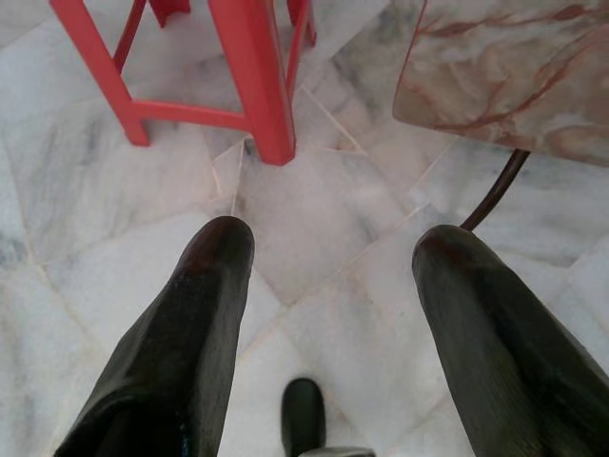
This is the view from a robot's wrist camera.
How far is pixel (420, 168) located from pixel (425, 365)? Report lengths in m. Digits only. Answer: 0.366
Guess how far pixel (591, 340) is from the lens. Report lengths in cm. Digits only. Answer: 66.3
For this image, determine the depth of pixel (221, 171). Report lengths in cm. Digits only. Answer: 75.6
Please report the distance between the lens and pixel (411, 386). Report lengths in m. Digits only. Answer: 0.638
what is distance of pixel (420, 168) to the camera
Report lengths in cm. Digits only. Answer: 75.5
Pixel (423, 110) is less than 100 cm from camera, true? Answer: Yes.
